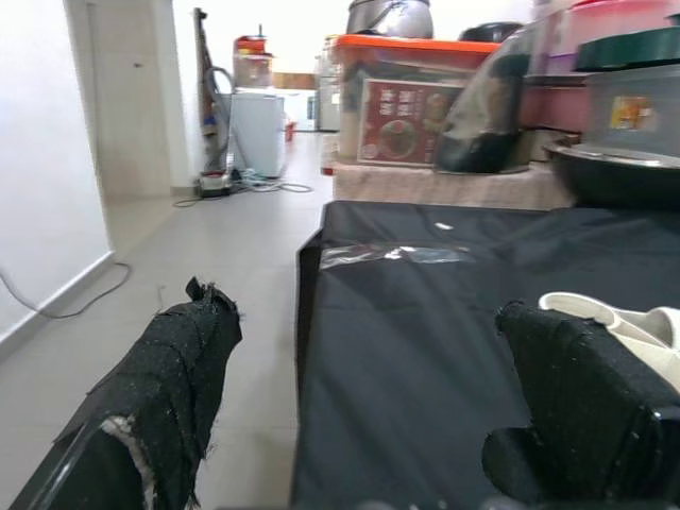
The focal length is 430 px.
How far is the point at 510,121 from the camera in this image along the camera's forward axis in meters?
0.918

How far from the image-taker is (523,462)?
8.6 centimetres

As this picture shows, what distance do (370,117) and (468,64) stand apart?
0.220 m

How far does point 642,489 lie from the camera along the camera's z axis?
6.2 centimetres

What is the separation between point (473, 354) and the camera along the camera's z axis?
29.8cm

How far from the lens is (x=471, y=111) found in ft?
2.885

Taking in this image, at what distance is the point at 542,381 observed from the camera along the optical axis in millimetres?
87

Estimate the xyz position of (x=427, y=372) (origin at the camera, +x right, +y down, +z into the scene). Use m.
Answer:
(0.053, 0.074, 0.277)

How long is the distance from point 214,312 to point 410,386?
19.8 cm

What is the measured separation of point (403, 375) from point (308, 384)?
60 millimetres

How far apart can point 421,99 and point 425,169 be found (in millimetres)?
142

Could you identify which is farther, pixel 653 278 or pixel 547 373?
pixel 653 278

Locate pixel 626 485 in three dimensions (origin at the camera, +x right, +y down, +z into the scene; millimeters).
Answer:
(42, 34, 64)

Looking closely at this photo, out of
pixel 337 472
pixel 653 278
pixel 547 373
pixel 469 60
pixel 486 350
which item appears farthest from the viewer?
pixel 469 60

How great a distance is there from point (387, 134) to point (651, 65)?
1.488ft

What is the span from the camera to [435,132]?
0.899m

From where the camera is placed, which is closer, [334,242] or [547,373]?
[547,373]

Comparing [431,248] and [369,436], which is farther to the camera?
[431,248]

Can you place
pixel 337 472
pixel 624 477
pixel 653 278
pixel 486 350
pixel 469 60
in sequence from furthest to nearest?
1. pixel 469 60
2. pixel 653 278
3. pixel 486 350
4. pixel 337 472
5. pixel 624 477

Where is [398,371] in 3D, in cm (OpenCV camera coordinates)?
(3.5, 7.3, 27.7)

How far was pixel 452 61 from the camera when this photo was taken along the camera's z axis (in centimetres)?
86.2

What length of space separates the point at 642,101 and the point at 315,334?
2.153 ft

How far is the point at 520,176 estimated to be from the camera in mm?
905
